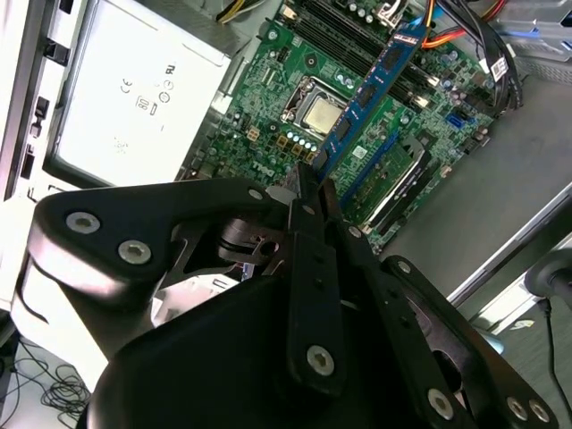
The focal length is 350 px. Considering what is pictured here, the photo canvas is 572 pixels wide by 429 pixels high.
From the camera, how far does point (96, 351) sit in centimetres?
6.6

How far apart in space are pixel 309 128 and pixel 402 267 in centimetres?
26.7

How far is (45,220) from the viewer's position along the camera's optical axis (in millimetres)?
69

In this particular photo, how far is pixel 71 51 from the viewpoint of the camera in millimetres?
196

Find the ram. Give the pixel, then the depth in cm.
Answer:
[375,85], 14.6 cm

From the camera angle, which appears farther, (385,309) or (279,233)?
(279,233)

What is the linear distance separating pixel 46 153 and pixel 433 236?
345mm

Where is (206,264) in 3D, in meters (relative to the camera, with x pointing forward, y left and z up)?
(0.104, 0.023, -0.015)

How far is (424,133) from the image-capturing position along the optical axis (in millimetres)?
371

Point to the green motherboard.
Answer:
(269, 99)

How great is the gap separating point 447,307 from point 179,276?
0.263 ft

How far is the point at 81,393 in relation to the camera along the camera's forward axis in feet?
5.853

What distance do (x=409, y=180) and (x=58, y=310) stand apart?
0.302 meters

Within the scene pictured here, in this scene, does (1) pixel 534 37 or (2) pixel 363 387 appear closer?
(2) pixel 363 387

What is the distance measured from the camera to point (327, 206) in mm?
138

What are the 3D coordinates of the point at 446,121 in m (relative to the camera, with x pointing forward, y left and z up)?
(0.365, -0.168, 0.094)

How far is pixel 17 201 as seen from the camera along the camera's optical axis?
24.1 centimetres

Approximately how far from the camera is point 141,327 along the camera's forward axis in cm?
7.2

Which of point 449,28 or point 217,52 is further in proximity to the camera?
point 449,28
